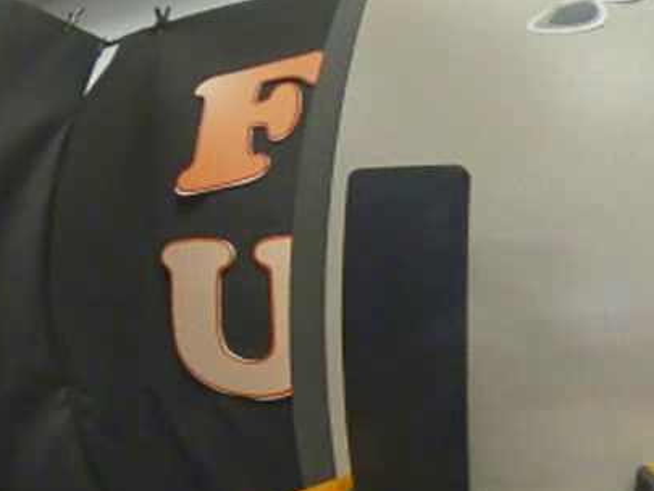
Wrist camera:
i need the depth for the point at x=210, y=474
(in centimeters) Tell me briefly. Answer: Roughly 68.7 cm.
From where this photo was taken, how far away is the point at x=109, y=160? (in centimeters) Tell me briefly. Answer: 76.2 cm, roughly.
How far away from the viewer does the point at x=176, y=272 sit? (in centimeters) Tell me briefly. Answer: Close to 77.4 cm.
